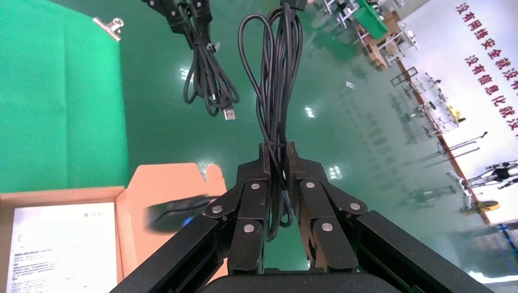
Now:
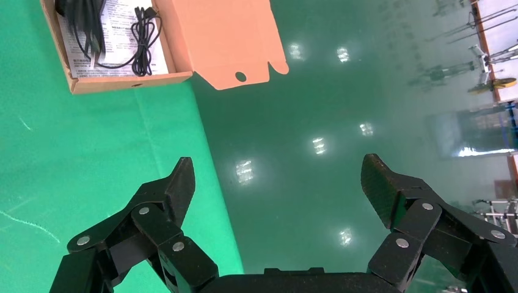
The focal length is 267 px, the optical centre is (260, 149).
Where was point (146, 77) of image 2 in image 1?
out of view
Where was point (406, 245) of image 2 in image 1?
on the gripper
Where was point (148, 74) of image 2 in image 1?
out of view
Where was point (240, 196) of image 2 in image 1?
out of view
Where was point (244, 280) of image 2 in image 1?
on the gripper
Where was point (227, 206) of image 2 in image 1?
out of view
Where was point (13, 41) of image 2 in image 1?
out of view
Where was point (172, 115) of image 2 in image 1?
out of view
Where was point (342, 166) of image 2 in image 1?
out of view
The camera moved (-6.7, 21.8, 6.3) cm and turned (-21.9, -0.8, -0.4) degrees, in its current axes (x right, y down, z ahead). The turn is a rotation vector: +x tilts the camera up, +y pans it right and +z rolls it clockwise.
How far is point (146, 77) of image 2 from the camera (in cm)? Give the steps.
Match in image 1: out of view, so can't triangulate
Estimated depth ≈ 41.4 cm
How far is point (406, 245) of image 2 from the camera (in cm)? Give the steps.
Match in image 1: it moves with the camera, so can't triangulate
Estimated depth ≈ 8.0 cm
